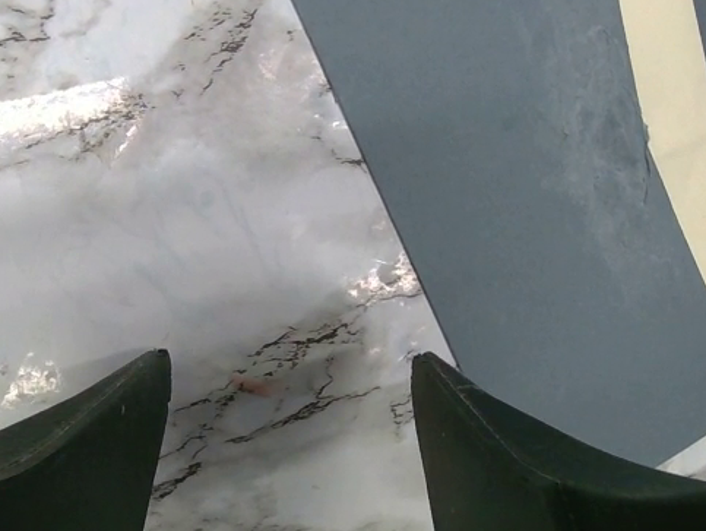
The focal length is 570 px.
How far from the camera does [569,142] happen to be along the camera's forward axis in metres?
0.18

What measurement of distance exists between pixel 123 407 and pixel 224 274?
0.05 meters

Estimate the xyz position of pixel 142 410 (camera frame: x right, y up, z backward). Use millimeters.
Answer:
(-47, -32, -123)

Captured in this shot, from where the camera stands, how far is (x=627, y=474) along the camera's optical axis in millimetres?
73

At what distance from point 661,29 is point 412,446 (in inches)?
5.85

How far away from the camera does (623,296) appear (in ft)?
0.63

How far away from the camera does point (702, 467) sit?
219 mm

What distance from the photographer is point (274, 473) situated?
0.551 feet

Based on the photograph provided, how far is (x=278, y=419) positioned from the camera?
0.17 metres

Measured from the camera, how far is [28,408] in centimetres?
14.4

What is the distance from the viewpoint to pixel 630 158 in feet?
0.61

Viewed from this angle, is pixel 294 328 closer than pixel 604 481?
No

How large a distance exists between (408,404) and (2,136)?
134mm

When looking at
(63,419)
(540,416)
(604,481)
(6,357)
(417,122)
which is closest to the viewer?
(604,481)

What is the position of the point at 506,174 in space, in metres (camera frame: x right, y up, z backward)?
(0.045, 0.027, -0.174)

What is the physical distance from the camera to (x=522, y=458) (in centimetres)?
8.1

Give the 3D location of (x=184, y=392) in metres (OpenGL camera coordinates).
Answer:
(-0.047, -0.036, -0.156)

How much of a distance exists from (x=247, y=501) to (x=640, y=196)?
156mm

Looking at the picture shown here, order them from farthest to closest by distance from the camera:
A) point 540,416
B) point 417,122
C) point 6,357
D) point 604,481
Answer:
point 540,416
point 417,122
point 6,357
point 604,481

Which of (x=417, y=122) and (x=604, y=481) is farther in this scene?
(x=417, y=122)

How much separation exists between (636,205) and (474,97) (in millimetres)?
67

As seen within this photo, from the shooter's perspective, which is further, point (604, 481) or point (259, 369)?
point (259, 369)

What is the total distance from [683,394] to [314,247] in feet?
0.47
